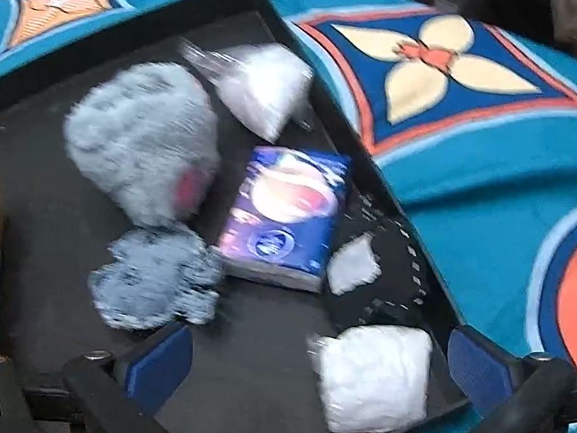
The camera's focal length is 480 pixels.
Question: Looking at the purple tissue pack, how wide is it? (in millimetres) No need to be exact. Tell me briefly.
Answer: 47 millimeters, roughly.

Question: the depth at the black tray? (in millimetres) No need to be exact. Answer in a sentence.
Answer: It's roughly 179 millimeters from the lens.

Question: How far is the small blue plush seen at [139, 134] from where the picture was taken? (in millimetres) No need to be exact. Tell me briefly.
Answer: Looks like 199 millimeters.

